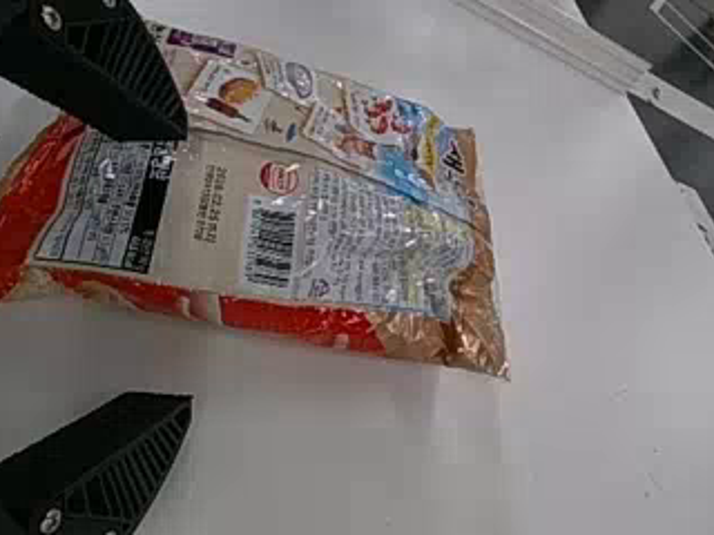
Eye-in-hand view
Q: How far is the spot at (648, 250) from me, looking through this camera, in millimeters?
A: The spot at (648, 250) sits about 415 mm away.
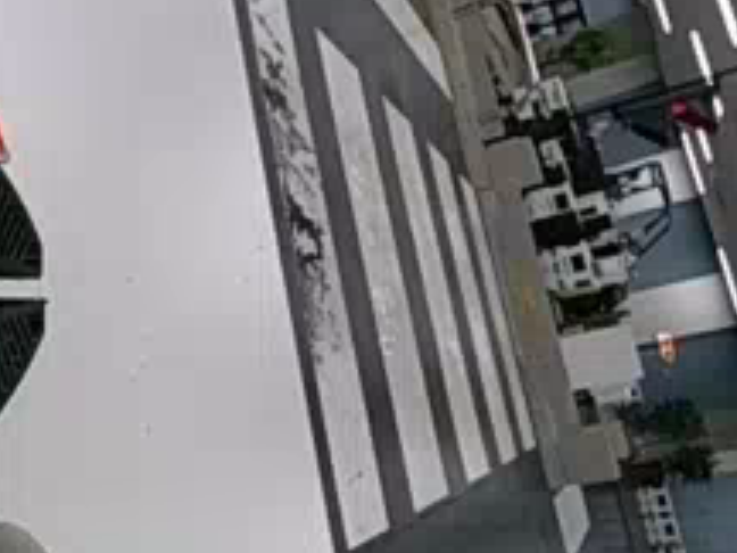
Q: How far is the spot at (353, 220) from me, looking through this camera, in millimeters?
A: The spot at (353, 220) sits about 3277 mm away.
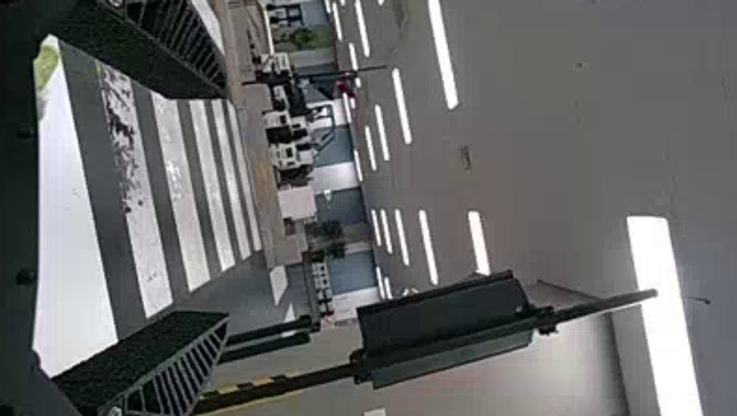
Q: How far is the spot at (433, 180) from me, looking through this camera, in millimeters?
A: The spot at (433, 180) sits about 5828 mm away.
